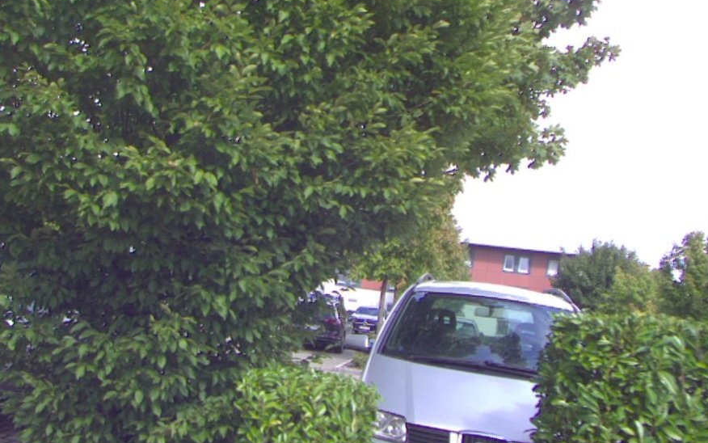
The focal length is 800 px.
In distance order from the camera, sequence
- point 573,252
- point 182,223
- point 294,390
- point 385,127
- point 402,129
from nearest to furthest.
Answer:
point 182,223 < point 294,390 < point 385,127 < point 402,129 < point 573,252

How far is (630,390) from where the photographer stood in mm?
3830

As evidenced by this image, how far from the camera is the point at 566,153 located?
28.8 ft

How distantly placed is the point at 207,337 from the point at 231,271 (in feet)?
1.23

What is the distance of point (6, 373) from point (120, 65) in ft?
6.07

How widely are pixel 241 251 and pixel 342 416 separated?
83cm

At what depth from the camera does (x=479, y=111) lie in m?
3.96

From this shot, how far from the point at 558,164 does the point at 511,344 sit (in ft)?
6.30

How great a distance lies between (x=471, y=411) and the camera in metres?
4.80

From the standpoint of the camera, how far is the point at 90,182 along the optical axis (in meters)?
2.93

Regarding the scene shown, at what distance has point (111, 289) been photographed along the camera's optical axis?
139 inches

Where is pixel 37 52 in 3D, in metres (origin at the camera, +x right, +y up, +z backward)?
(-1.14, 0.59, -2.81)

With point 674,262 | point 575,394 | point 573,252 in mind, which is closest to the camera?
point 575,394

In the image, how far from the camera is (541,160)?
8.63 metres

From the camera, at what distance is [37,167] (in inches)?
116

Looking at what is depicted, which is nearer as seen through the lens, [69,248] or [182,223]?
[182,223]

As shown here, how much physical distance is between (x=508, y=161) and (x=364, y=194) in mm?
5324

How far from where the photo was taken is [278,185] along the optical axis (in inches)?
131

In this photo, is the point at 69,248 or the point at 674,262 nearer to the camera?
the point at 69,248

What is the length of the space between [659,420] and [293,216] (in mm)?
1888

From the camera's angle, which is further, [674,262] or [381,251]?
[674,262]

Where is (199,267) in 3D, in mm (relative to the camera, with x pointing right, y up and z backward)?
(-682, -193, -3440)

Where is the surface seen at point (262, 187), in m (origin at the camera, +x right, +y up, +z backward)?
(-0.38, 0.13, -3.25)
